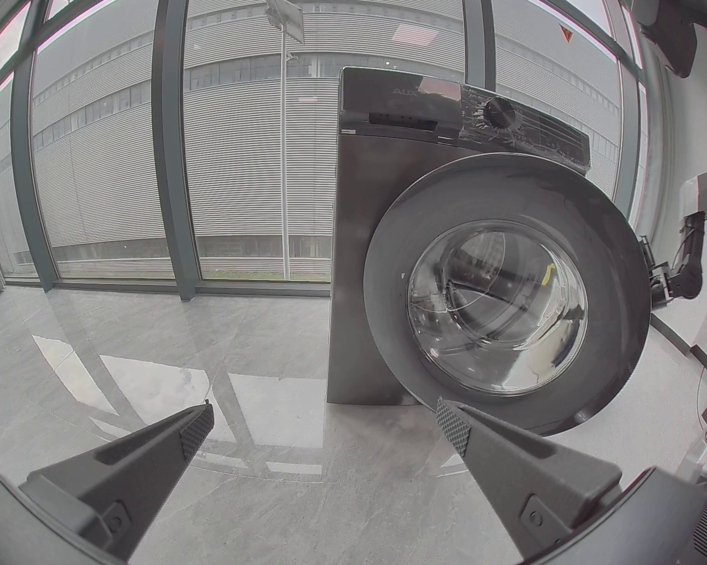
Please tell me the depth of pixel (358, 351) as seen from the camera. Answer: 22.9 inches
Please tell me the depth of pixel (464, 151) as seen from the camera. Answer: 15.4 inches
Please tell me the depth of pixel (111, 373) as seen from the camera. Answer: 23.6 inches
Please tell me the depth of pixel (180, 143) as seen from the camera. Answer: 35.0 inches
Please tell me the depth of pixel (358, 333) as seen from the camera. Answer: 21.9 inches
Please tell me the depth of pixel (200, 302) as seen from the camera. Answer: 44.5 inches
